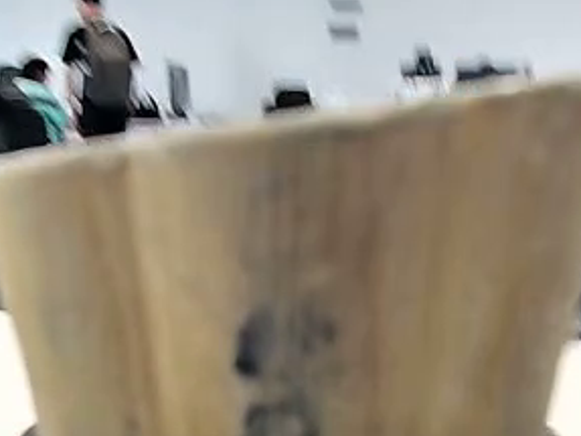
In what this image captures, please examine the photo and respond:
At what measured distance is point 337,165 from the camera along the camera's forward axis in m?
0.050

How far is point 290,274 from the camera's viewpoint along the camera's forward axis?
0.168 ft

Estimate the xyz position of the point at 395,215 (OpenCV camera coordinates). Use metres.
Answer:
(0.009, 0.000, 0.051)

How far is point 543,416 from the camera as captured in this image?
58 mm

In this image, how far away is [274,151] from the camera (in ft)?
0.164

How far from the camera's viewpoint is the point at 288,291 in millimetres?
52

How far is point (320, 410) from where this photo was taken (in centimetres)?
5.3

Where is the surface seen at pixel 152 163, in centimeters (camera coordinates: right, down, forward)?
(-1.1, -0.4, 5.1)

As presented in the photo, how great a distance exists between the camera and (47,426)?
0.056 metres

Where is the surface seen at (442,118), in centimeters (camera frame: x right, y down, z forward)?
(1.2, -0.7, 5.1)

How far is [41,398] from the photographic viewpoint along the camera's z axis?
0.056 metres

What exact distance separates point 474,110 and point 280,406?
0.096ft

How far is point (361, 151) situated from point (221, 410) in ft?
0.083

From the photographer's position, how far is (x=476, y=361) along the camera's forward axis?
55 mm
